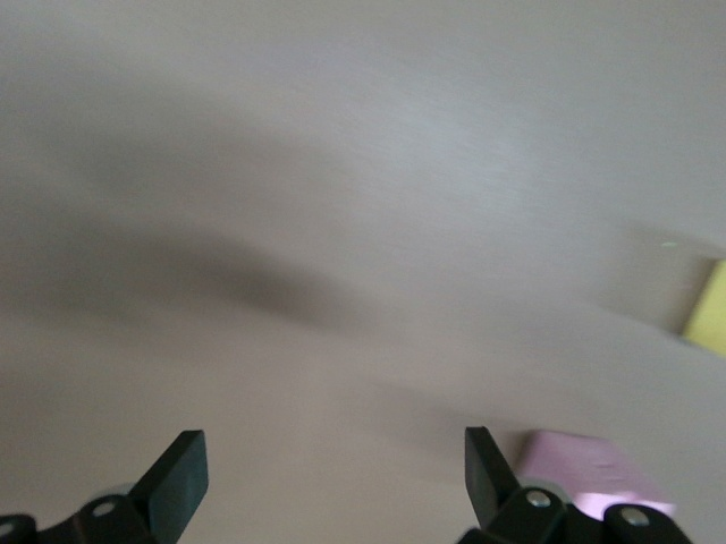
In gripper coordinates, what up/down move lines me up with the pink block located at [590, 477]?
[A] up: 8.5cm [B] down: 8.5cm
[B] down: 8.5cm
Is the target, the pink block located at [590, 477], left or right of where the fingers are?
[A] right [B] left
[A] right
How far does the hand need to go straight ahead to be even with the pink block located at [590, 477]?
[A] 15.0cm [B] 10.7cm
[B] 10.7cm
